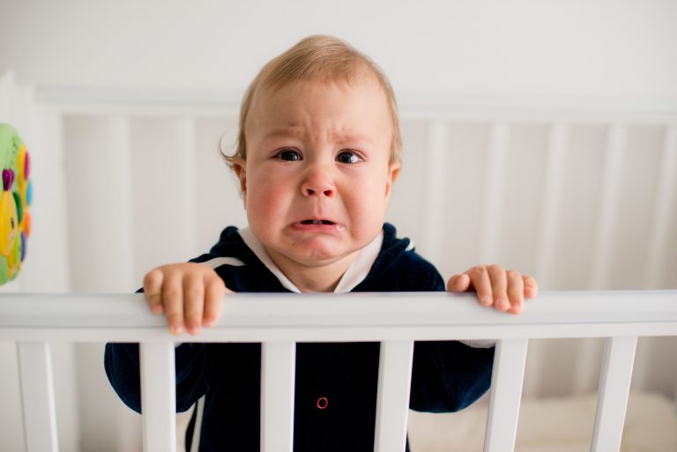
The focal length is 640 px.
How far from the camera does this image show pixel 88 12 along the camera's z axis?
1.15m

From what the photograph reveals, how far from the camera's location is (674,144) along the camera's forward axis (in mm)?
1234

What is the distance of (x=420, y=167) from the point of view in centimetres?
134

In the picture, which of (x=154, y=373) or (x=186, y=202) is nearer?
(x=154, y=373)

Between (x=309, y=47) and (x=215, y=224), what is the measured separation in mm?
692

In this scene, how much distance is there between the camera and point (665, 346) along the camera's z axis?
1.48 m

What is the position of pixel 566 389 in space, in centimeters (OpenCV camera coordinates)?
(53, 38, 151)

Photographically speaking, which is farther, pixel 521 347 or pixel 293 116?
pixel 293 116

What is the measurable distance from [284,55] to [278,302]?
32 cm

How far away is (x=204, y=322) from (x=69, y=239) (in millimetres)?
908

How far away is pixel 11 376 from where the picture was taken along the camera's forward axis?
93cm

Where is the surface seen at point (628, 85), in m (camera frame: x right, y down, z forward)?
(0.60, -0.29, 1.33)

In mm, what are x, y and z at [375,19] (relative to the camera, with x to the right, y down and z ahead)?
(69, -391, 1217)

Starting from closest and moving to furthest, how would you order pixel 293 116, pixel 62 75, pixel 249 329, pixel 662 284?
1. pixel 249 329
2. pixel 293 116
3. pixel 62 75
4. pixel 662 284

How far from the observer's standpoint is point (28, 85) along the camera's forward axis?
42.5 inches

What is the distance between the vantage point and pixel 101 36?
116 cm

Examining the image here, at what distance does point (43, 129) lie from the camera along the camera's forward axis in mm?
1062

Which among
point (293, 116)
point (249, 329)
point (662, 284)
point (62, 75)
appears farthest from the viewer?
point (662, 284)

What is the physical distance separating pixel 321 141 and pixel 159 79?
0.67 m

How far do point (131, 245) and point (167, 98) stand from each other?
0.93 feet

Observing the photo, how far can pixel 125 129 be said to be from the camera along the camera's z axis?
44.9 inches

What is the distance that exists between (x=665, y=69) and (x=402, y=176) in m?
0.59
